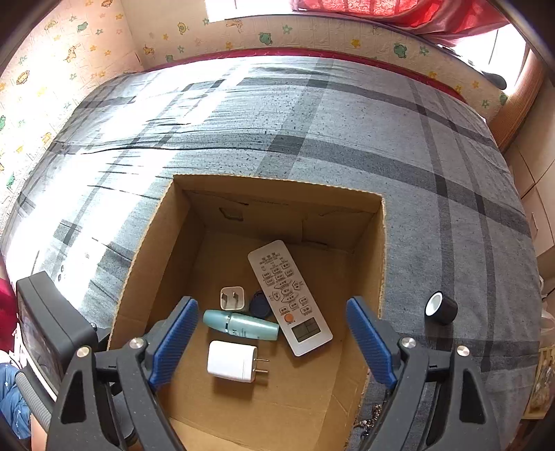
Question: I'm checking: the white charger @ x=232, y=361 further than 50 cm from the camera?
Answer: No.

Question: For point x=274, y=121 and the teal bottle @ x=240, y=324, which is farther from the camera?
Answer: That would be point x=274, y=121.

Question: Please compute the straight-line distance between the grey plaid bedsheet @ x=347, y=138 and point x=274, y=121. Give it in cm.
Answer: Approximately 15.3 cm.

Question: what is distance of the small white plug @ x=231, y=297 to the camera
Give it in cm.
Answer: Close to 22.7 cm.

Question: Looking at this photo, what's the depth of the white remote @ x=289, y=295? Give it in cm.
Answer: It's about 22.9 cm away.

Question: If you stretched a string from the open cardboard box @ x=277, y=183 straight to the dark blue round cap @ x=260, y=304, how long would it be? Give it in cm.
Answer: I get 13.7 cm.

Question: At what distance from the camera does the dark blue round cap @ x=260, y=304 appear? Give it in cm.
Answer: It's roughly 24.2 cm from the lens.

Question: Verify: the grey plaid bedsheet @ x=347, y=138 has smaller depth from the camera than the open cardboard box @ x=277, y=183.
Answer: No.

